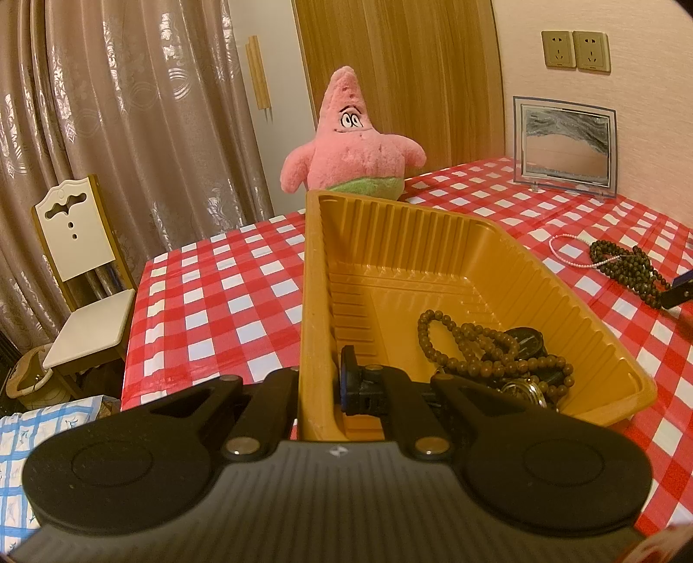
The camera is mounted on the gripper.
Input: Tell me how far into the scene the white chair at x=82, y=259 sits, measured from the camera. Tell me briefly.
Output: Roughly 1.052 m from the viewpoint.
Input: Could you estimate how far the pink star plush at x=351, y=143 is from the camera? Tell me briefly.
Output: The camera is 0.450 m from the pink star plush at x=351, y=143.
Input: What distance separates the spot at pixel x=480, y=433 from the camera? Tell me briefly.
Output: Looks like 0.060 m.
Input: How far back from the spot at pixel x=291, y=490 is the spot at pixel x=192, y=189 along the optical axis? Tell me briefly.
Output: About 1.207 m further away.
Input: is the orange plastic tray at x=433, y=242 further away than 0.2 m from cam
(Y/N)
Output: Y
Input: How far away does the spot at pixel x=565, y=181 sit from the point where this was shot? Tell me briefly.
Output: About 0.477 m from the camera.
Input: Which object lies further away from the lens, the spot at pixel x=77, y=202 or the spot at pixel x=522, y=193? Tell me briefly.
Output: The spot at pixel x=77, y=202 is deeper.
